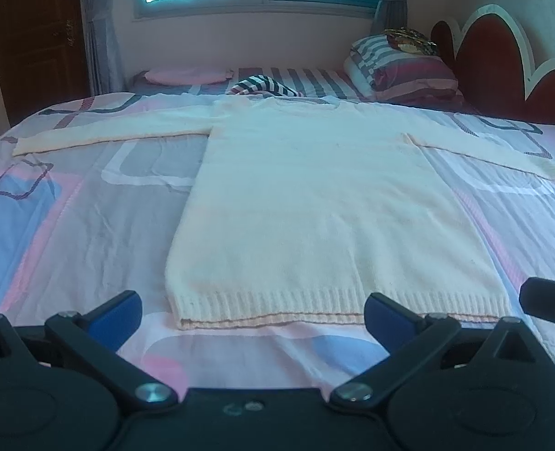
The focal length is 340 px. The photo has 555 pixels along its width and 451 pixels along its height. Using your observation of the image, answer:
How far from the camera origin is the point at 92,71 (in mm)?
1812

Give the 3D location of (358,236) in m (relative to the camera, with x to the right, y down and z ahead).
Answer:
(0.091, 0.013, 0.377)

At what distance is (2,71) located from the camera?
176.8cm

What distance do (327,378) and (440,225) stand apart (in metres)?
0.259

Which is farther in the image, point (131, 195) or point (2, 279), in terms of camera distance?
point (131, 195)

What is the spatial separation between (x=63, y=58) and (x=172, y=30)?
812 mm

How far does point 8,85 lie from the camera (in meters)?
1.846

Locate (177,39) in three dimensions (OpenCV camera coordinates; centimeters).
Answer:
(-63.2, -120.2, 190.3)

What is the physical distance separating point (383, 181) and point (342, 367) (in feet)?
0.987

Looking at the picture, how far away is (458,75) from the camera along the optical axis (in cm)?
172.3

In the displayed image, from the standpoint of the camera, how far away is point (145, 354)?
244 mm

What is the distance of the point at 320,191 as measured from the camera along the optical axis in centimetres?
44.5

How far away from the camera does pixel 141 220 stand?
37.6 centimetres

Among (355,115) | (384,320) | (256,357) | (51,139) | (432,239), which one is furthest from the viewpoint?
(355,115)

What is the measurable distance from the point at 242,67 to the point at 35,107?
5.284ft

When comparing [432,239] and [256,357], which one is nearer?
[256,357]

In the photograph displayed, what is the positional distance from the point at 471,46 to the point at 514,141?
1300mm

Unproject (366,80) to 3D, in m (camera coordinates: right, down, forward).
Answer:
(0.486, -0.764, 1.667)

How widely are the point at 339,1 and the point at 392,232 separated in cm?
215.5

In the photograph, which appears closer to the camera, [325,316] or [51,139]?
[325,316]

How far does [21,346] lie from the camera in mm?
67

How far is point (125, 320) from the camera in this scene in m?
0.126

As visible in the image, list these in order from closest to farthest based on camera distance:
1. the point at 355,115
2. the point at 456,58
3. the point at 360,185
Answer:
the point at 360,185 < the point at 355,115 < the point at 456,58
